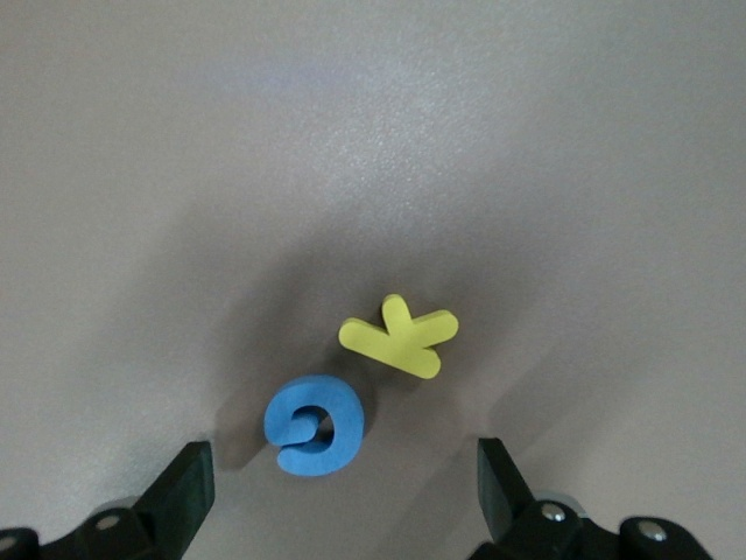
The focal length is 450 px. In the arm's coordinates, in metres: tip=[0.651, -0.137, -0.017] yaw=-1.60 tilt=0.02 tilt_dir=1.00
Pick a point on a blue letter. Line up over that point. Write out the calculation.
Blue letter: at (312, 425)
Going straight down, the gripper lands at: (345, 446)
Gap right in the picture ~ -0.008 m
Gap up in the picture ~ 0.016 m
Picture right, in the arm's axes = (cos(yaw), sin(yaw)) = (cos(-1.60), sin(-1.60)) = (-0.029, -1.000)
Picture up, in the arm's axes = (-sin(yaw), cos(yaw)) = (1.000, -0.029)
Move = gap right * picture right + gap up * picture up = -0.008 * (-0.029, -1.000) + 0.016 * (1.000, -0.029) = (0.016, 0.008) m
New position = tip + move = (0.651, -0.137) + (0.016, 0.008) = (0.667, -0.129) m
Distance to move = sqrt(0.016**2 + 0.008**2) = 0.018 m
Already lined up (within 0.02 m)? 0.018 < 0.02, so yes
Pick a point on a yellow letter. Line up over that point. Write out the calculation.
Yellow letter: at (401, 334)
Going straight down, the gripper lands at: (345, 446)
Gap right in the picture ~ 0.020 m
Gap up in the picture ~ 0.046 m
Picture right, in the arm's axes = (cos(yaw), sin(yaw)) = (cos(-1.60), sin(-1.60)) = (-0.029, -1.000)
Picture up, in the arm's axes = (-sin(yaw), cos(yaw)) = (1.000, -0.029)
Move = gap right * picture right + gap up * picture up = 0.020 * (-0.029, -1.000) + 0.046 * (1.000, -0.029) = (0.045, -0.021) m
New position = tip + move = (0.651, -0.137) + (0.045, -0.021) = (0.696, -0.158) m
Distance to move = sqrt(0.045**2 + (-0.021)**2) = 0.050 m
Already lined up (within 0.02 m)? 0.050 >= 0.02, so no
